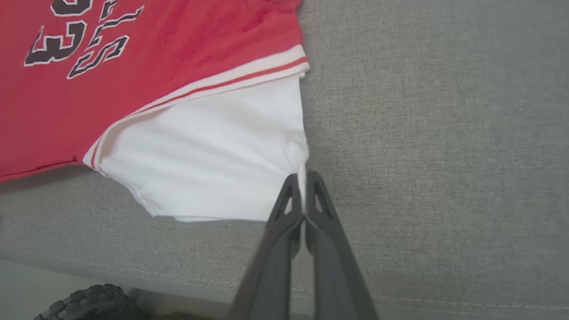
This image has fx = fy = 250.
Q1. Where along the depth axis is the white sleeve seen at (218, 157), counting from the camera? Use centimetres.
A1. Approximately 14.9 cm.

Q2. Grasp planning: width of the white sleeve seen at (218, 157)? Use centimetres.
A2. Approximately 7.7 cm.

